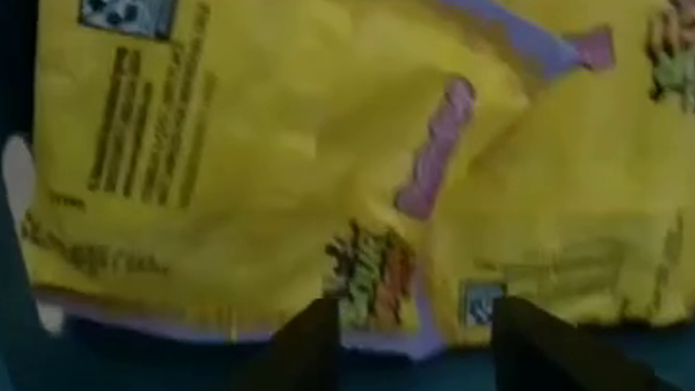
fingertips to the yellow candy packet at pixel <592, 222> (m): 0.042
